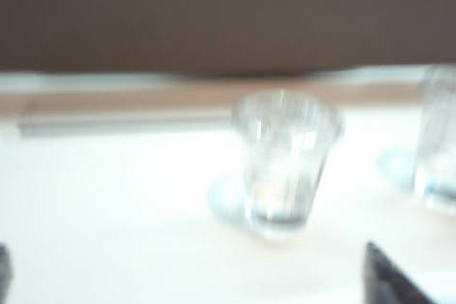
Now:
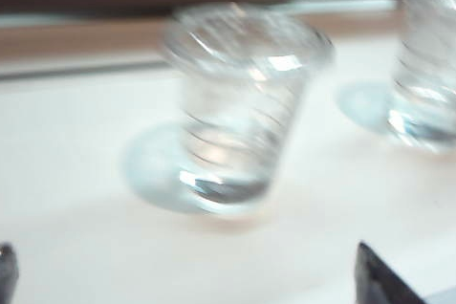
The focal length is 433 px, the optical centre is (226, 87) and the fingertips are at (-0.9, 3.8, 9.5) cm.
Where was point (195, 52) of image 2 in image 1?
[249, 123]
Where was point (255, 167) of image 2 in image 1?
[293, 205]
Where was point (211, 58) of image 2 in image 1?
[260, 129]
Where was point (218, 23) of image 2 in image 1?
[267, 104]
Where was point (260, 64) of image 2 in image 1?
[292, 135]
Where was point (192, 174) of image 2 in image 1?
[251, 206]
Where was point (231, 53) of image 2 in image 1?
[273, 126]
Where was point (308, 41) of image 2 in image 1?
[328, 120]
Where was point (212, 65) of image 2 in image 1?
[260, 134]
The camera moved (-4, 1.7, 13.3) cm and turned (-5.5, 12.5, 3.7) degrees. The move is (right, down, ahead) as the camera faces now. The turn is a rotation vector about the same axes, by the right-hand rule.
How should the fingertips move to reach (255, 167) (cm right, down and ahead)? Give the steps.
Match in image 1: (293, 205)
Lens distortion: small
Corrected for the turn = (293, 205) rotated by (5.5, -12.5, -3.7) degrees = (203, 159)
Shift in x = 203 - 255 = -52 px
Pixels from centre = 203 - 226 = -23 px
Depth = (focal length * move right - pixels from centre * move ahead) / shift = (433 * (-4) - (-23) * 13.3) / (-52) = (-1732 - (-305.9)) / (-52) = -1426.1 / (-52) = 27.4 cm
Right of the camera = (x - centre x) * depth / focal length = (255 - 226) * 27.4 / 433 = 1.8 cm
Down from the camera = (y - centre y) * depth / focal length = (167 - 87) * 27.4 / 433 = 5.1 cm
Offset = (right, down, depth) - fingertips = (1.8, 5.1, 27.4) - (-0.9, 3.8, 9.5) = (2.7, 1.3, 17.9) cm
Between the fingers? no
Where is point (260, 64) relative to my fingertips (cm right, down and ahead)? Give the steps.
Match in image 1: (292, 135)
Lens distortion: small
Corrected for the turn = (292, 135) rotated by (5.5, -12.5, -3.7) degrees = (198, 92)
Shift in x = 198 - 260 = -62 px
Pixels from centre = 198 - 226 = -28 px
Depth = (focal length * move right - pixels from centre * move ahead) / shift = (433 * (-4) - (-28) * 13.3) / (-62) = (-1732 - (-372.4)) / (-62) = -1359.6 / (-62) = 21.9 cm
Right of the camera = (x - centre x) * depth / focal length = (260 - 226) * 21.9 / 433 = 1.7 cm
Down from the camera = (y - centre y) * depth / focal length = (64 - 87) * 21.9 / 433 = -1.2 cm
Offset = (right, down, depth) - fingertips = (1.7, -1.2, 21.9) - (-0.9, 3.8, 9.5) = (2.6, -5.0, 12.4) cm
Between the fingers? no
